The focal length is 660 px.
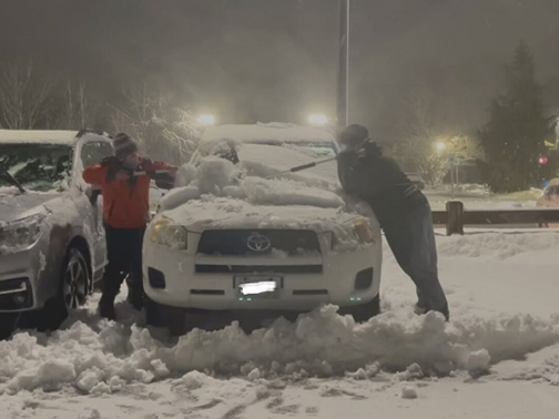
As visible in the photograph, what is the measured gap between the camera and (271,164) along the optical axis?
6563mm

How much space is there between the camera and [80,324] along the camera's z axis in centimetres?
531

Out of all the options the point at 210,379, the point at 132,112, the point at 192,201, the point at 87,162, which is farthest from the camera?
the point at 132,112

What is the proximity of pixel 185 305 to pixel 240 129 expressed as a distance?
3000mm

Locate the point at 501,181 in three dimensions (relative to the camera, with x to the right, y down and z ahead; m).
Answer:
(17.97, -2.29, 53.01)

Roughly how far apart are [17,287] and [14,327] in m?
0.56

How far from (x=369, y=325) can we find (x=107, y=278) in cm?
251

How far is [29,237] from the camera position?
5.22 meters

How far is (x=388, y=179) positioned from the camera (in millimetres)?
5931

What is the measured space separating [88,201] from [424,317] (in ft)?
11.1

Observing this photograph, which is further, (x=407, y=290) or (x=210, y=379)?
(x=407, y=290)

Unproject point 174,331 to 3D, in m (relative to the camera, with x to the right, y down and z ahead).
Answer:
(-0.84, 0.98, 5.25)

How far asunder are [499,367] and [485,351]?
0.18 m

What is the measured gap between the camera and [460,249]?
1034 cm

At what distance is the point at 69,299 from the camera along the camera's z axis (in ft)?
19.0

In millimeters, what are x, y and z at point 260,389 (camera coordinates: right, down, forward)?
(-127, 1181, 4306)

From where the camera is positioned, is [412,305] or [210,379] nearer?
[210,379]

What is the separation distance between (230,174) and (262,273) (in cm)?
146

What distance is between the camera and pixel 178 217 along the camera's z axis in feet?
17.1

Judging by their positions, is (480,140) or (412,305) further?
(480,140)

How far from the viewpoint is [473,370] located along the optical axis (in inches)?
184

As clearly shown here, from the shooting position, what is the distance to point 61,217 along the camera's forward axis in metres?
5.64

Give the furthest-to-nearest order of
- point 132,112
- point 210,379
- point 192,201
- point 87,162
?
point 132,112
point 87,162
point 192,201
point 210,379
